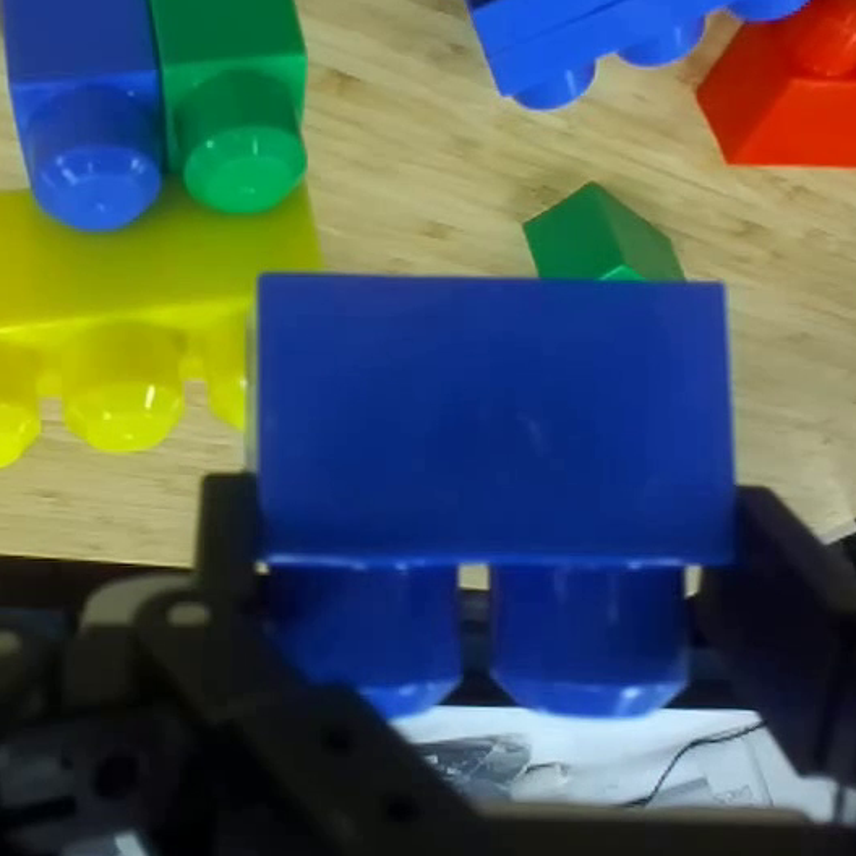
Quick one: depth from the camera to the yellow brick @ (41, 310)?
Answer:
25.5 cm
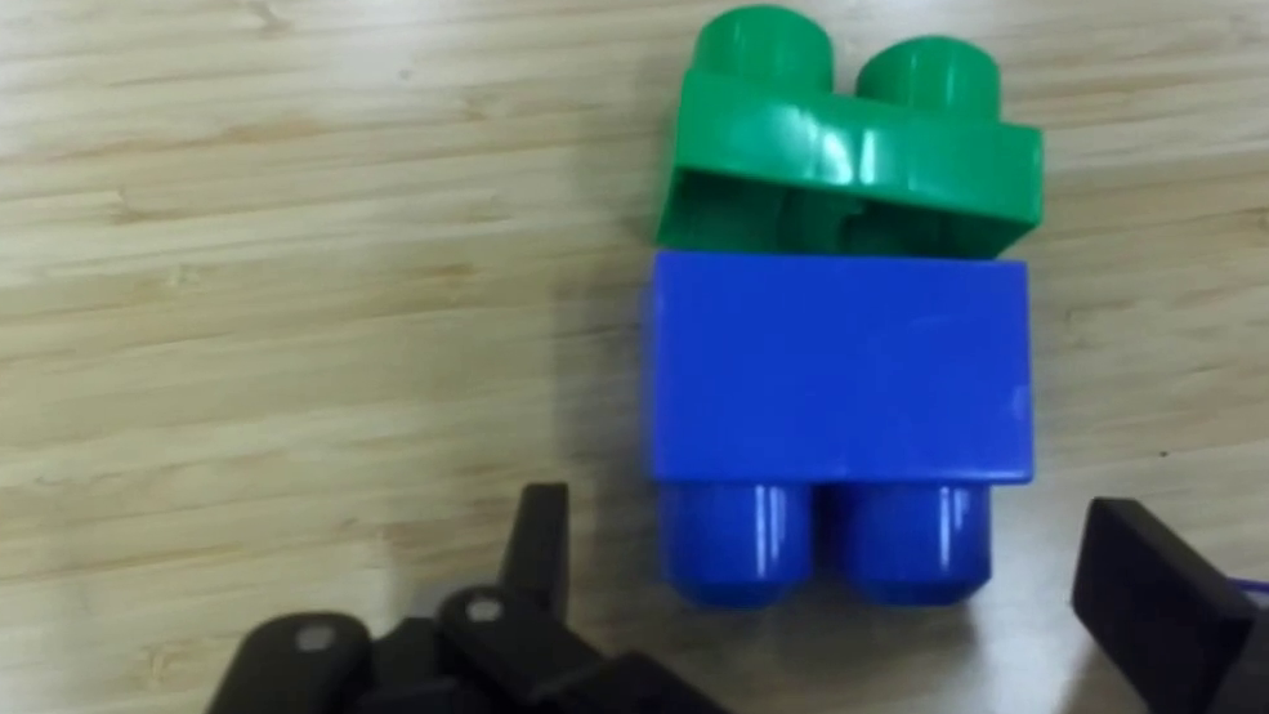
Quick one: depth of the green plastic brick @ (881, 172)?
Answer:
15.4 cm
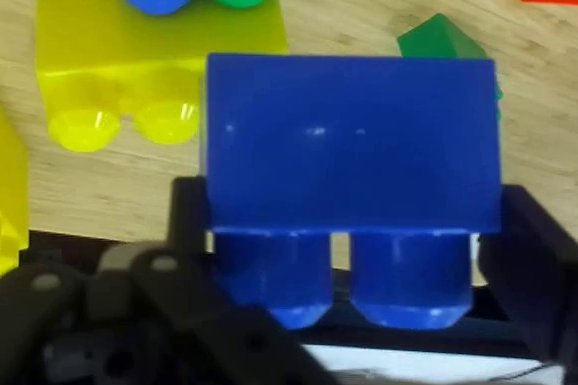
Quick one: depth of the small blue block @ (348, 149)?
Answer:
15.1 cm
